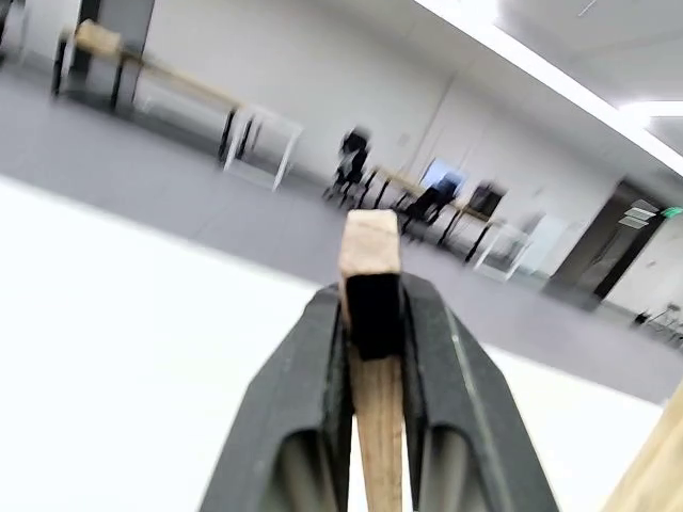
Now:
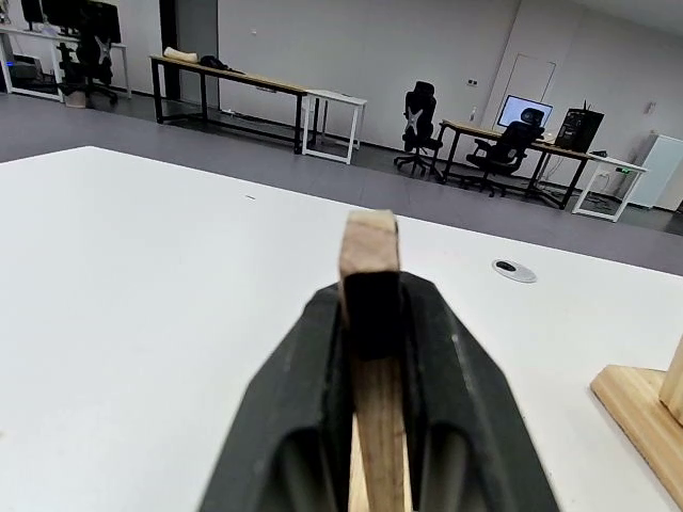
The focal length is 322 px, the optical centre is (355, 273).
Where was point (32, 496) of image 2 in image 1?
out of view
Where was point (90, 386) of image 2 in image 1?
out of view
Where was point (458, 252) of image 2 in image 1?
hidden
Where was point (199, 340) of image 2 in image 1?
out of view
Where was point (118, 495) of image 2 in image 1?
out of view
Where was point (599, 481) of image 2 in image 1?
out of view
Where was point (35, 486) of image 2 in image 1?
out of view
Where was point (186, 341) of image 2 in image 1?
out of view
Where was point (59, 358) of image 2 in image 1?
out of view
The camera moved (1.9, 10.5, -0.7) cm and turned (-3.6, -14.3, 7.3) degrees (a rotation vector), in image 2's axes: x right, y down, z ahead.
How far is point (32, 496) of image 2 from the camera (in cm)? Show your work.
Same point in image 1: out of view, so can't triangulate
Estimated depth ≈ 14.1 cm
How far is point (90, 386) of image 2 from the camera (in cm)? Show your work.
Same point in image 1: out of view, so can't triangulate
Estimated depth ≈ 18.9 cm
